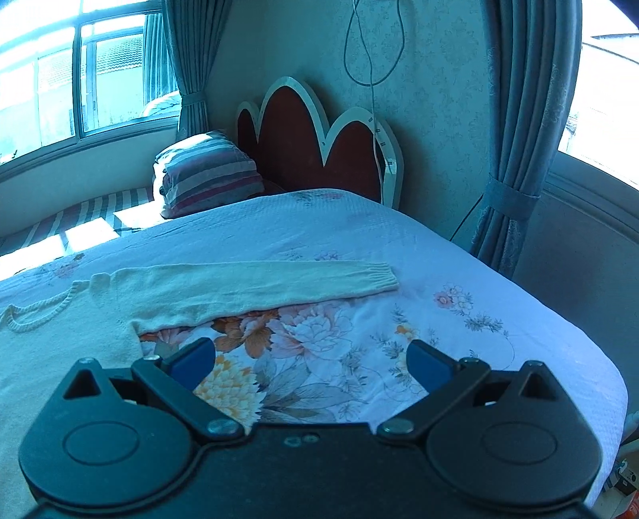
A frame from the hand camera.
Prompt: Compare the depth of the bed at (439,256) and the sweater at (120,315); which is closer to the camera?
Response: The sweater.

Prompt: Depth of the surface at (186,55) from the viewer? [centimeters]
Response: 140.6 centimeters.

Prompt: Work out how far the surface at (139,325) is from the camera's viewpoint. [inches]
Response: 13.4 inches.

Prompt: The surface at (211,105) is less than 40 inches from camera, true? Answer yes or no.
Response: No.

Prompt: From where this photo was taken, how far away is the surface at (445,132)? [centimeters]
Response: 77.9 centimeters.

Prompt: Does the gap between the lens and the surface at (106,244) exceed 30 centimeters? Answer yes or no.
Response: Yes.

